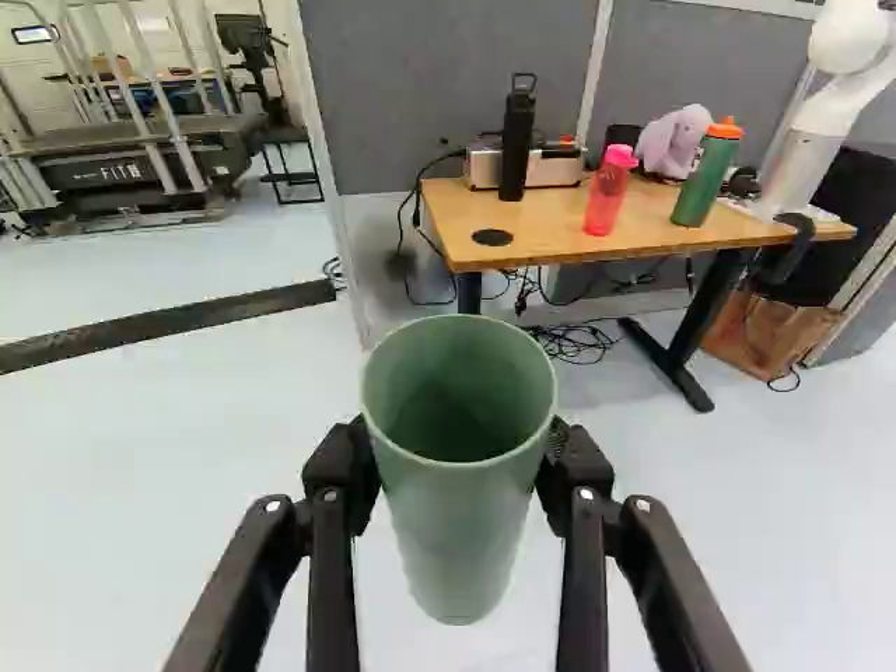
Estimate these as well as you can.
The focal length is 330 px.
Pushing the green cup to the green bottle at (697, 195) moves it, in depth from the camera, farther
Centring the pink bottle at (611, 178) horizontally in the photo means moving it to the left.
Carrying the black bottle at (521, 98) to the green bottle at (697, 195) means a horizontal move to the right in the frame.
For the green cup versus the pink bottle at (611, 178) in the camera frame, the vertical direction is down.
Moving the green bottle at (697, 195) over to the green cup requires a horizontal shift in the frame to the left.
